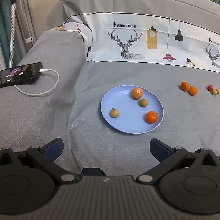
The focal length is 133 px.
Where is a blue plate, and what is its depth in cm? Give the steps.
Pixel: (111, 102)
Edges: (100, 101), (162, 118)
Size in the image = √((162 − 100)² + (118 − 101)²) = 64 px
Actual size ≈ 19.9 cm
Distance from the camera = focal length × actual size ÷ size in the image = 133 × 19.9 ÷ 64 = 41.4 cm
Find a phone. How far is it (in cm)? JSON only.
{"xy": [16, 75], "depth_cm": 27.0}
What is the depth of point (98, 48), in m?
0.67
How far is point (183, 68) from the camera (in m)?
0.60
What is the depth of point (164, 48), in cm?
66.6
